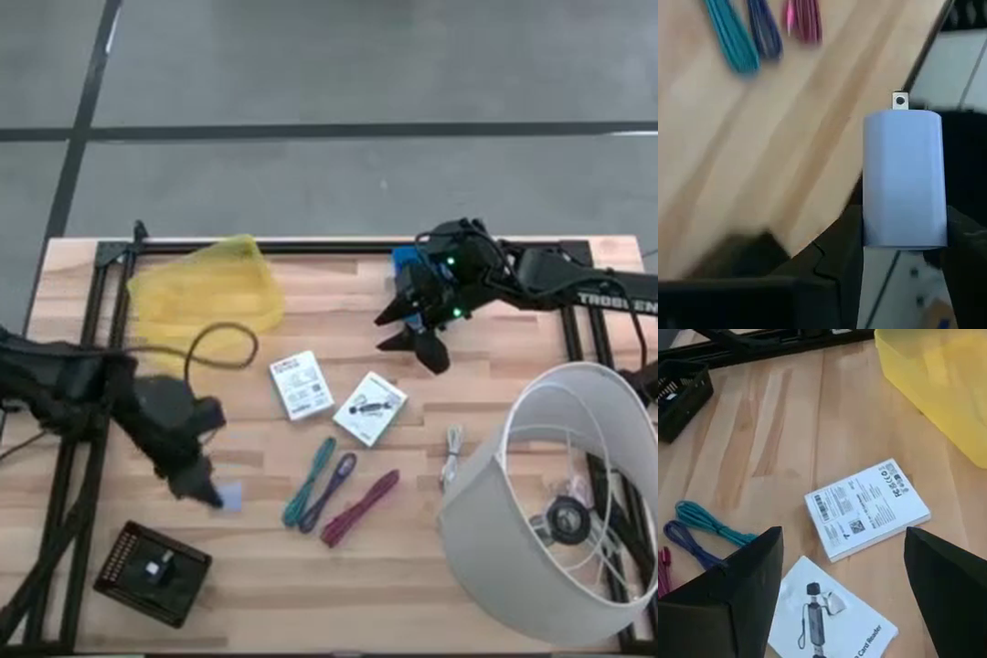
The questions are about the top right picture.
(1) Estimate depth: the lavender charger block near x=903, y=179.
Solution: 9cm.
(2) Need to know how much deeper the spot at x=782, y=104 is than the spot at x=905, y=206.
Solution: 21cm.
(3) How far are the lavender charger block near x=903, y=179 and the spot at x=873, y=29 from each other?
Solution: 32cm.
(4) Guess how far the spot at x=821, y=87 is from the lens.
Solution: 33cm.
(5) I'd like the distance from the camera to the spot at x=873, y=29.
Solution: 36cm.
(6) More than 7cm between the camera and the spot at x=880, y=228? (yes/no)
Solution: Yes.
(7) What depth would a depth sensor at the camera report for the spot at x=782, y=203?
Solution: 32cm.
